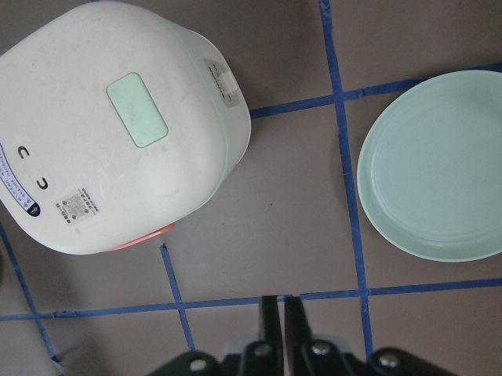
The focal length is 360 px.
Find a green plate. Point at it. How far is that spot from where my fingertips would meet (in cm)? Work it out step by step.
Where the fingertips would meet: at (280, 321), depth ≈ 16.0 cm
Green plate: at (429, 168), depth ≈ 38.6 cm
Ahead = object depth - fingertip depth = 38.6 - 16.0 = 22.6 cm
Right of the fingertips ≈ 17.4 cm
Down from the fingertips ≈ -7.8 cm
Straight-line distance = sqrt(ahead^2 + right^2 + down^2) = sqrt(22.6^2 + 17.4^2 + (-7.8)^2) = 29.6 cm
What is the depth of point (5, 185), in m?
0.265
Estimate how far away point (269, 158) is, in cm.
42.0
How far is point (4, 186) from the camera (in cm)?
26.6
